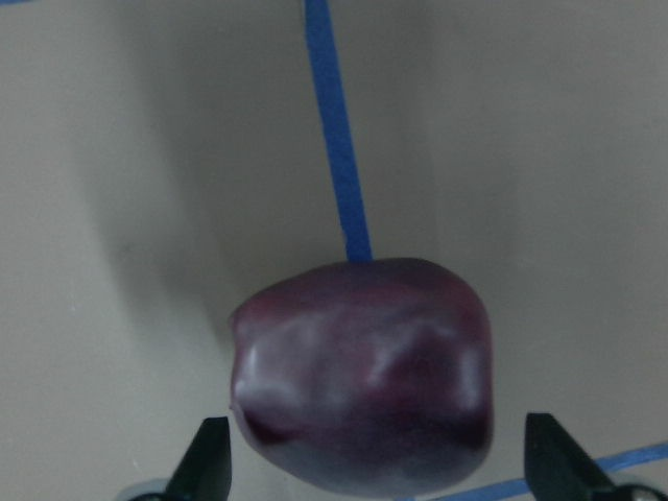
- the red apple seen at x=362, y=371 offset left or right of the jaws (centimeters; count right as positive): -0.5
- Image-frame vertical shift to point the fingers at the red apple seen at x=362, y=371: up
